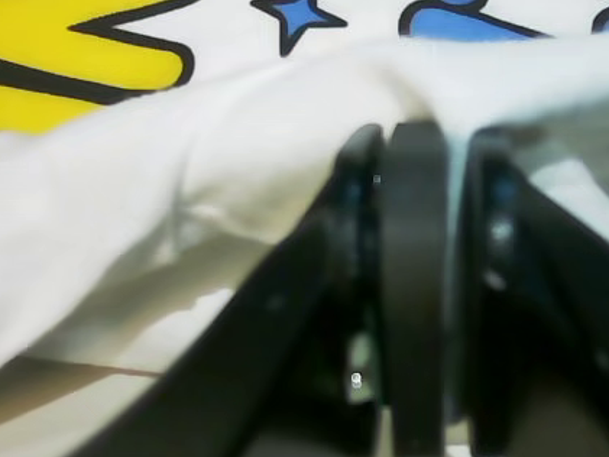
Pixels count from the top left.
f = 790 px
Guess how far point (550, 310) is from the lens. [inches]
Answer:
The camera is 3.2 in from point (550, 310).
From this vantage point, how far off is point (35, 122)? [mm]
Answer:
The camera is 219 mm from point (35, 122).
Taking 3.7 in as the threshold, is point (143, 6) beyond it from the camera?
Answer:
Yes.
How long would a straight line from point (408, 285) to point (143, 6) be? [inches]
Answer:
Close to 5.9 in.
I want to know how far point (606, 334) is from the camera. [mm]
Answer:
Approximately 74 mm.
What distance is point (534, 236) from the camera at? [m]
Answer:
I'd estimate 0.091 m.
